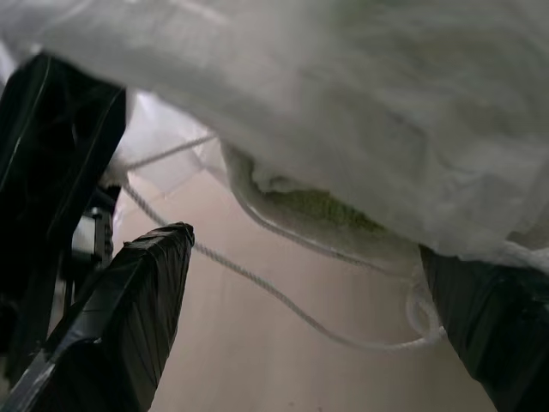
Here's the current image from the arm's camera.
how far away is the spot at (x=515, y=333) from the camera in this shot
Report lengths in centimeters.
6.0 cm
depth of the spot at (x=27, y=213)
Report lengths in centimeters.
7.9 cm
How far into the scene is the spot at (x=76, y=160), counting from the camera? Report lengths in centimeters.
8.0 cm
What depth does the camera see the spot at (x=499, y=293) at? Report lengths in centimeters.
6.3 cm
